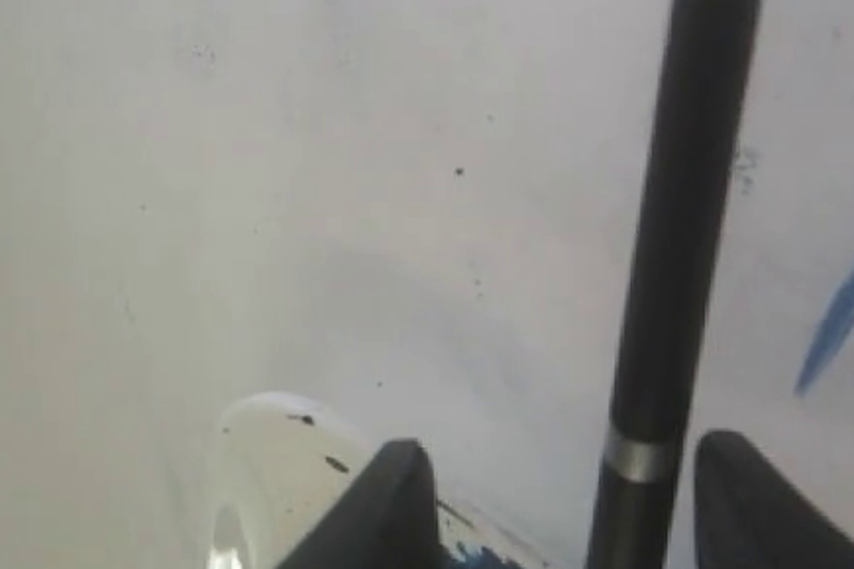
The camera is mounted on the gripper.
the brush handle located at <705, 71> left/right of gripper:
Right
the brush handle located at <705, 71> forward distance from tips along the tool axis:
2.6cm
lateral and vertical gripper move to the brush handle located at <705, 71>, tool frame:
Right: 2.0cm; up: 5.2cm
